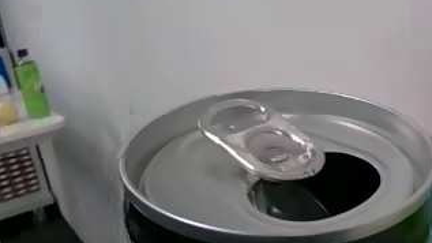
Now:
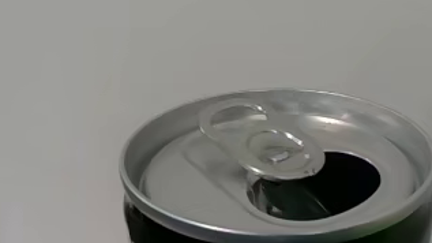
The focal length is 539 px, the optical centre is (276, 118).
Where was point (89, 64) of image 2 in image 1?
[391, 2]
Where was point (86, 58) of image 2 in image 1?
out of view
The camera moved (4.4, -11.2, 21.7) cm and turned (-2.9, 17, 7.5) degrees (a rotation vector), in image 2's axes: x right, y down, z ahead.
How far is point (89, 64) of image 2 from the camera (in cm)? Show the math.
Match in image 1: (391, 2)
Lens distortion: small
Corrected for the turn = (391, 2) rotated by (2.9, -17, -7.5) degrees = (212, -29)
Shift in x = 212 - 89 = 123 px
Pixels from centre = 212 - 276 = -64 px
Depth = (focal length · move right - pixels from centre · move ahead) / shift = (539 · 4.4 - (-64) · 21.7) / 123 = (2371.6 - (-1388.8)) / 123 = 3760.4 / 123 = 30.6 cm
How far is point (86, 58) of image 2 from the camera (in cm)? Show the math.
Match in image 1: out of view, so can't triangulate
Depth by eye ≈ 30.2 cm
